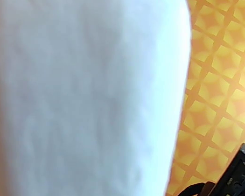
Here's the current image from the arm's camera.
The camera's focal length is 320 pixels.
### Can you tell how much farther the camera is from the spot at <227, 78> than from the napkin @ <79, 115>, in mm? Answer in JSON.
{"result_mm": 647}

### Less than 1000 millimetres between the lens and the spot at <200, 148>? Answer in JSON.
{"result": true}

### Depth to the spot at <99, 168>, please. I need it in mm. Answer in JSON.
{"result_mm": 45}

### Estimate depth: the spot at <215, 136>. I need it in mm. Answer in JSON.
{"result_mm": 681}

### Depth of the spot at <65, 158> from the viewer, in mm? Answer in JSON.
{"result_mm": 44}

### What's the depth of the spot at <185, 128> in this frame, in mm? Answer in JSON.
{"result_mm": 685}

